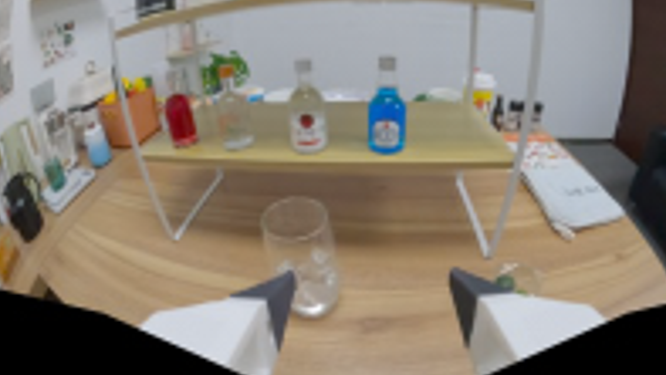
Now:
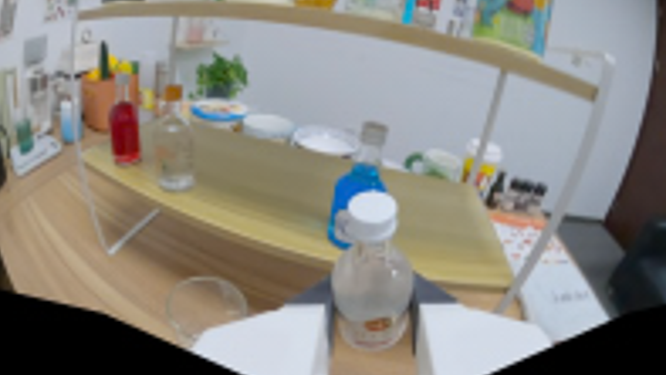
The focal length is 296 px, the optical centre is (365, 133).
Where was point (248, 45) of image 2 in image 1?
[241, 39]
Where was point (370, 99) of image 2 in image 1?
[366, 62]
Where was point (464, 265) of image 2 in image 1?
[474, 151]
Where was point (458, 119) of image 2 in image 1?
[453, 64]
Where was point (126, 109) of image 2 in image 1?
[180, 99]
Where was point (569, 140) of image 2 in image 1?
[563, 65]
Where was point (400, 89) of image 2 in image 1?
[392, 47]
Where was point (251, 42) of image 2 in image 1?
[241, 35]
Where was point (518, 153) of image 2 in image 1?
[517, 86]
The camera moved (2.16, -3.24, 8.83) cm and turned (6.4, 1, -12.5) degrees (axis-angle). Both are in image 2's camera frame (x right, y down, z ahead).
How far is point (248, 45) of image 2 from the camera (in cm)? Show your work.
In image 1: (241, 39)
Lens distortion: too large to triangulate
Depth by eye ≈ 201.2 cm
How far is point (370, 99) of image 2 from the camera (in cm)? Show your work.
In image 1: (366, 62)
Lens distortion: small
Without the rotation = (366, 62) rotated by (-6.4, -1, 12.5) degrees = (372, 97)
Shift in x = 372 - 370 = 2 px, too small to triangulate
Depth by eye ≈ 204.4 cm
